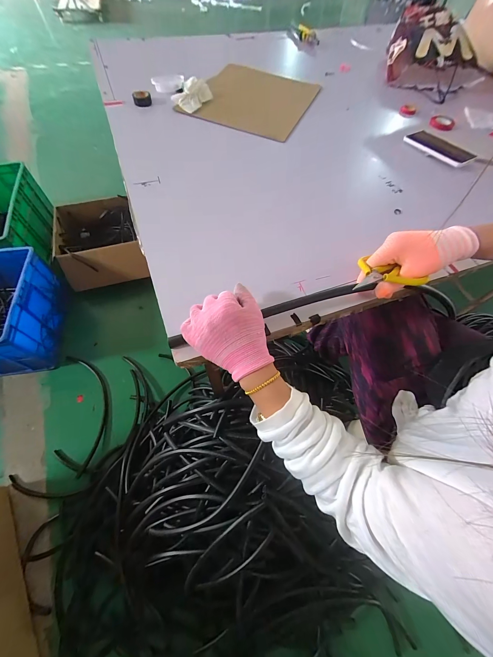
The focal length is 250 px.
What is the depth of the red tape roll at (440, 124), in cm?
71.0
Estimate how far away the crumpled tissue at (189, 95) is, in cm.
66.0
